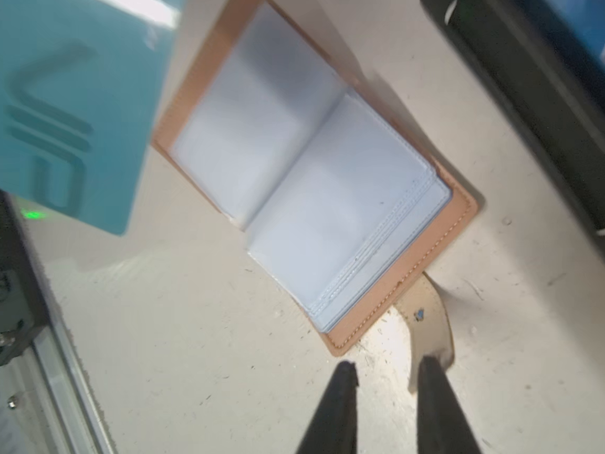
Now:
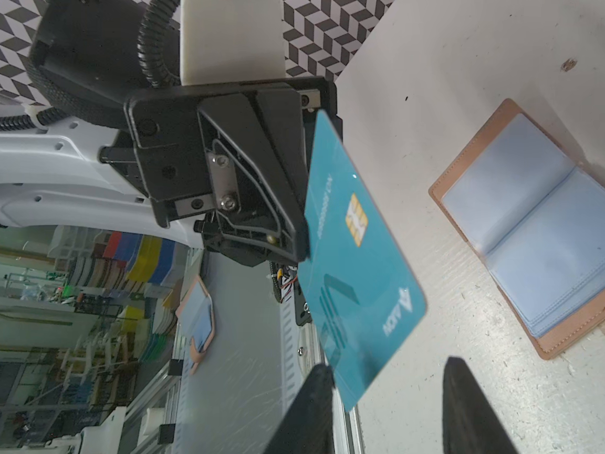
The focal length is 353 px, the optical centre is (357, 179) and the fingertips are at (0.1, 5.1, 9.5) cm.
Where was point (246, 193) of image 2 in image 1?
out of view
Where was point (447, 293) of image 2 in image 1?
[211, 285]
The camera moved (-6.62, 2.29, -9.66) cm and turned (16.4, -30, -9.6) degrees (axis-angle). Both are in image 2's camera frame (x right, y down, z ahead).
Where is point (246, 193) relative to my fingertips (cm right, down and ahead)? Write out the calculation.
Match in image 1: out of view, so can't triangulate
Estimated depth ≈ 17.0 cm
Right of the camera = (x - centre x) × depth / focal length = (246 - 357) × 17.0 / 353 = -5.3 cm
Down from the camera = (y - centre y) × depth / focal length = (193 - 179) × 17.0 / 353 = 0.7 cm
From the fingertips = (right, down, depth) - fingertips = (-5.3, 0.7, 17.0) - (0.1, 5.1, 9.5) = (-5.4, -4.4, 7.5) cm
Between the fingers? no
